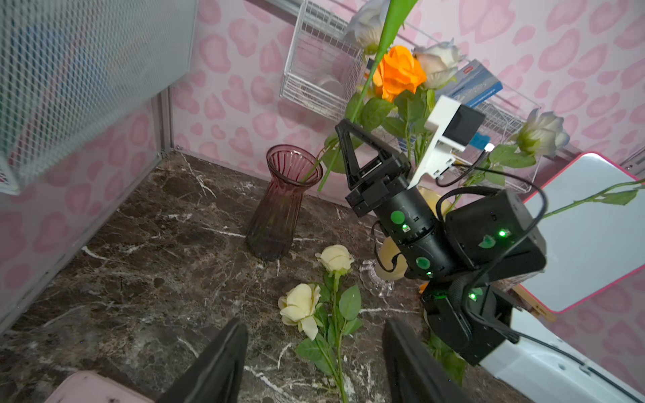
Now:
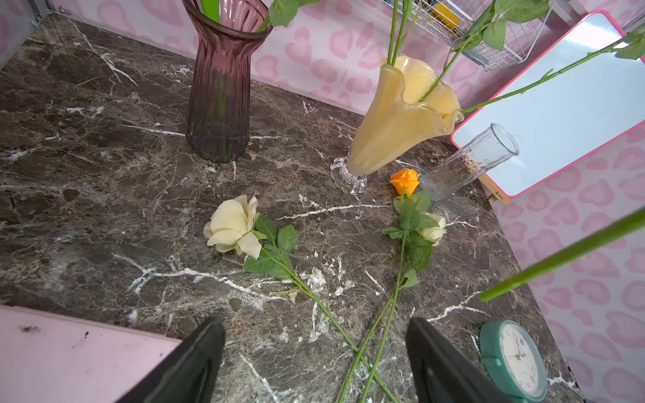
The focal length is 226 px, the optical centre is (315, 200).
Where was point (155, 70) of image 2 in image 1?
[229, 186]
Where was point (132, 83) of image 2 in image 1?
[213, 196]
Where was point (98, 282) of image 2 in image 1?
[163, 364]
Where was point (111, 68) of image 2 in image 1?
[201, 185]
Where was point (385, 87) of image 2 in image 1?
hidden
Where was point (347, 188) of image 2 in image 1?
[375, 290]
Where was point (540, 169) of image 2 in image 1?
[579, 285]
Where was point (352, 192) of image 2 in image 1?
[380, 295]
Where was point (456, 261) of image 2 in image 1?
[500, 386]
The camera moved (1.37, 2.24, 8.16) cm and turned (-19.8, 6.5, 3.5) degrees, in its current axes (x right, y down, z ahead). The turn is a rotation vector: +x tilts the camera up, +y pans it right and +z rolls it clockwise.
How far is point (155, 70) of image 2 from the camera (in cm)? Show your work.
Same point in image 1: (229, 186)
Lens distortion: small, but non-square pixels can throw off triangulation
Depth: about 42.8 cm
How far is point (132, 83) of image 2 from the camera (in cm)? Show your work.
Same point in image 1: (213, 196)
Lens distortion: small, but non-square pixels can throw off triangulation
Depth: about 39.7 cm
